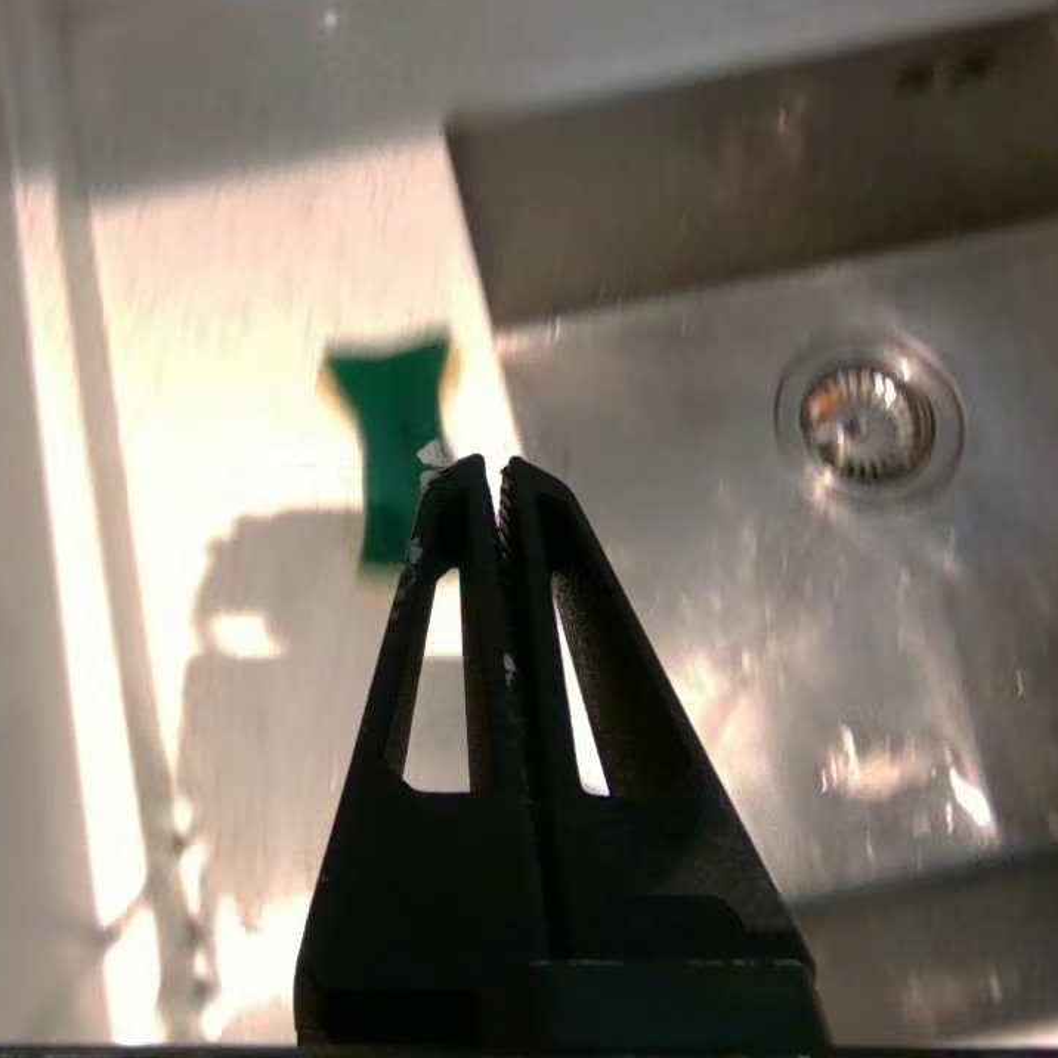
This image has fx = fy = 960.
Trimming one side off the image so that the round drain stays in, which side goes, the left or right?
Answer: Left.
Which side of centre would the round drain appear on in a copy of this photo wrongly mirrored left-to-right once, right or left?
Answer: Left.
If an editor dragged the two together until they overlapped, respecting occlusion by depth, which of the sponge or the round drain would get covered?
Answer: The round drain.
